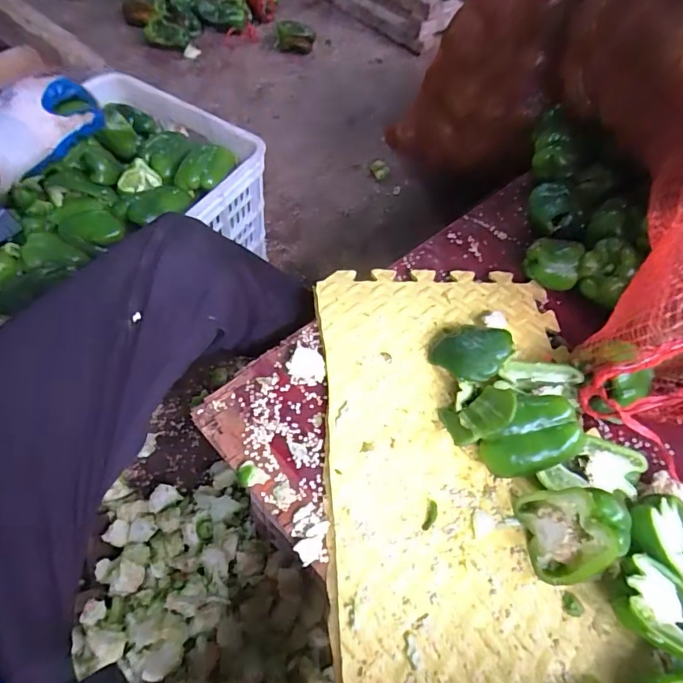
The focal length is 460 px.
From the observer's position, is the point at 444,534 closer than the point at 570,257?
Yes

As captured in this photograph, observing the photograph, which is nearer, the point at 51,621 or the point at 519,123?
the point at 51,621

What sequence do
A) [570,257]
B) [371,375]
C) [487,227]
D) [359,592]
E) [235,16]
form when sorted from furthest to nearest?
[235,16] > [487,227] > [570,257] > [371,375] > [359,592]

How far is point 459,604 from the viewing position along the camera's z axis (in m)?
0.415

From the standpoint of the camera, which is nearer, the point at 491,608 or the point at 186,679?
the point at 491,608

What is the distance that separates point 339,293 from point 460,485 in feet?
0.911

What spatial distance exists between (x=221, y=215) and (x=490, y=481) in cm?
55.5

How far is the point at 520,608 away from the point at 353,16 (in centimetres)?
197.7

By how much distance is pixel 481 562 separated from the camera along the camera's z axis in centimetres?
43.5

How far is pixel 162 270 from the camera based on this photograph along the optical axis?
0.430 m

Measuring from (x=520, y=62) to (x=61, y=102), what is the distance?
801mm

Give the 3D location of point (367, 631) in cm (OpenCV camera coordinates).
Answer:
(2.3, 25.3, 39.7)

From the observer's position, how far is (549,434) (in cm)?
46.0

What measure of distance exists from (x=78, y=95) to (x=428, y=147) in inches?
35.87

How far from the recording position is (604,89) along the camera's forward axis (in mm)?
673

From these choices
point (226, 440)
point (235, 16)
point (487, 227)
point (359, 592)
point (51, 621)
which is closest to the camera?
point (51, 621)

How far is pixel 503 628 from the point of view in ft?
1.338

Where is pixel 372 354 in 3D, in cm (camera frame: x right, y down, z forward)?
(3.8, 1.5, 55.0)

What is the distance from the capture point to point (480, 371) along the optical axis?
0.510 meters

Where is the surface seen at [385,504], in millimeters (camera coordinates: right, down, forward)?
(44, 163, 456)

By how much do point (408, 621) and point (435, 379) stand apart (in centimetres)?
24.8

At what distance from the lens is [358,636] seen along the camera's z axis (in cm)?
39.5

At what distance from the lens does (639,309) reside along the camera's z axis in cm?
46.7
